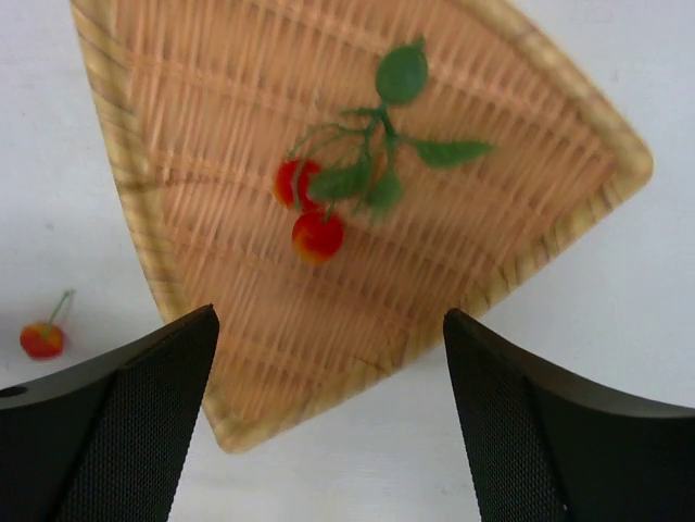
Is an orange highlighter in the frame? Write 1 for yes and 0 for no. 0
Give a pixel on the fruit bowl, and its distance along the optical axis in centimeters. [128, 185], 18.6 centimeters
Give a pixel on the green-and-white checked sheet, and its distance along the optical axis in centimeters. Not visible.
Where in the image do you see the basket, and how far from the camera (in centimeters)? [206, 261], 21.2 centimeters
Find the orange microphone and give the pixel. Can't see any orange microphone.
